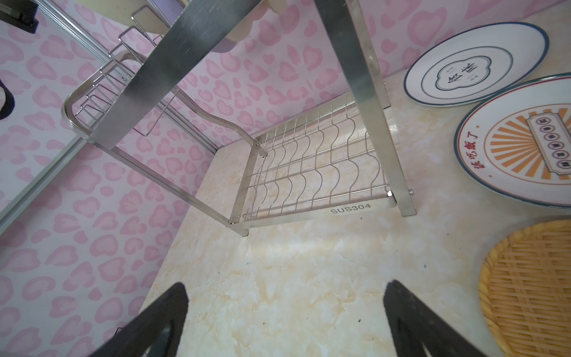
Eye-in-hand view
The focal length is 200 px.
To slip past the white dark-rimmed plate at (512, 139) without contact, should the gripper travel along the right or left part of the frame?
Left
To centre the white dark-rimmed plate at (512, 139) in the next shot, should the wrist yaw right or left?
Right
